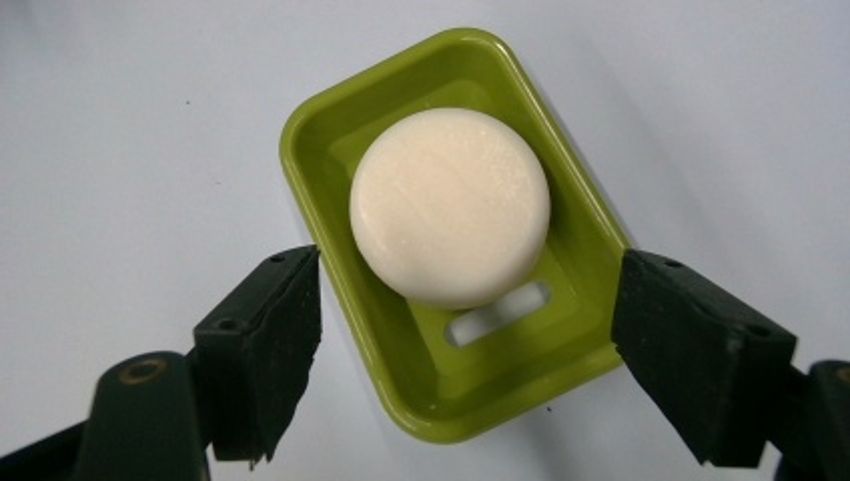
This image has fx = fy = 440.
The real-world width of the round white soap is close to 6.0 centimetres.
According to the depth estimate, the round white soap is 13.4 centimetres from the camera.
